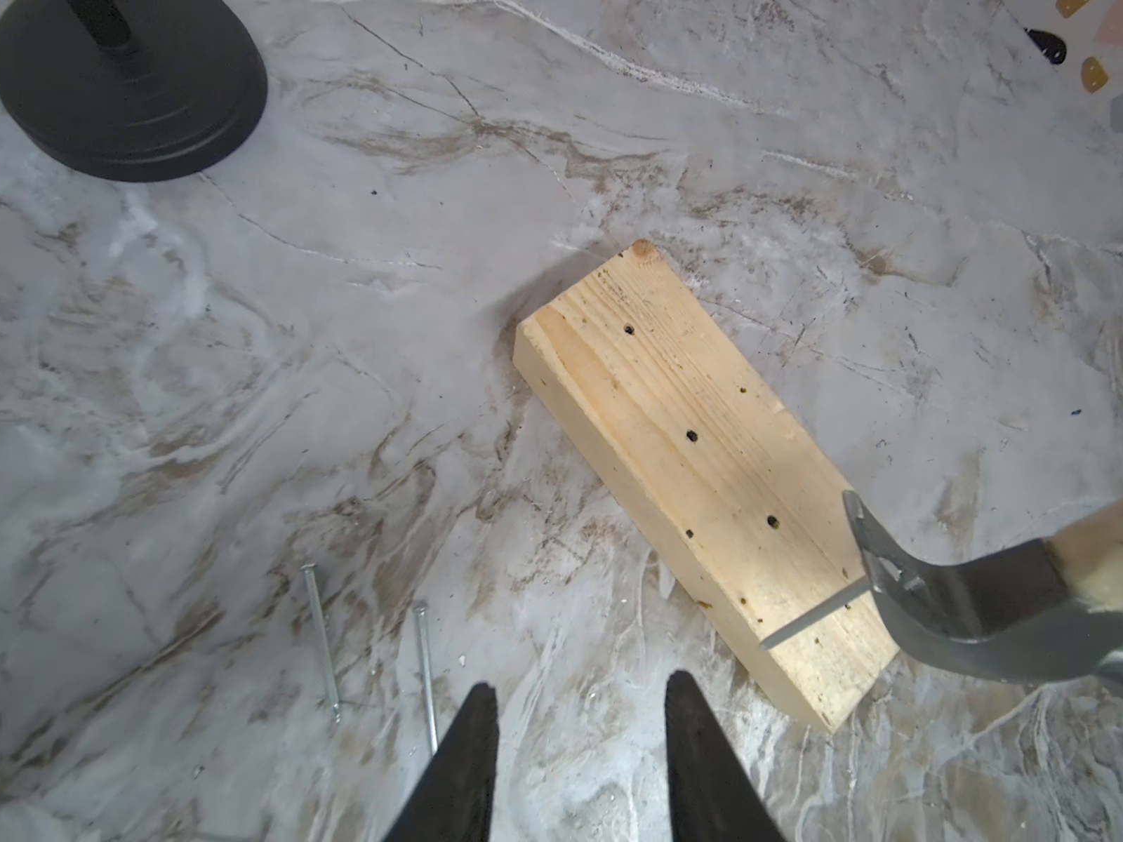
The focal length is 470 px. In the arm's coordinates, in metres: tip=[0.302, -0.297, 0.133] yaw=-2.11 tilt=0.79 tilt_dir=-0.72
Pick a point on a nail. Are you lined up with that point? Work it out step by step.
Nail: pixel (811, 618)
Going straight down, the gripper lands at: (516, 649)
Gap right in the image: about 0.116 m
Gap up in the image: about 0.012 m
Image right, in the arm's axes = (cos(yaw), sin(yaw)) = (cos(-2.11), sin(-2.11)) = (-0.513, -0.858)
Image up, in the arm's axes = (-sin(yaw), cos(yaw)) = (0.858, -0.513)
Move = gap right * image right + gap up * image up = 0.116 * (-0.513, -0.858) + 0.012 * (0.858, -0.513) = (-0.049, -0.106) m
Goal = tip + move = (0.302, -0.297) + (-0.049, -0.106) = (0.253, -0.403) m
Distance to move = sqrt((-0.049)^2 + (-0.106)^2) = 0.117 m
Lined up (within 0.02 m)? 0.117 >= 0.02, so no
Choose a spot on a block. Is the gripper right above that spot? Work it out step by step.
Block: pixel (672, 408)
Going straight down, the gripper lands at: (516, 649)
Gap right in the image: about 0.062 m
Gap up in the image: about 0.093 m
Image right, in the arm's axes = (cos(yaw), sin(yaw)) = (cos(-2.11), sin(-2.11)) = (-0.513, -0.858)
Image up, in the arm's axes = (-sin(yaw), cos(yaw)) = (0.858, -0.513)
Move = gap right * image right + gap up * image up = 0.062 * (-0.513, -0.858) + 0.093 * (0.858, -0.513) = (0.048, -0.101) m
Goal = tip + move = (0.302, -0.297) + (0.048, -0.101) = (0.350, -0.398) m
Distance to move = sqrt(0.048^2 + (-0.101)^2) = 0.112 m
Lined up (within 0.02 m)? 0.112 >= 0.02, so no
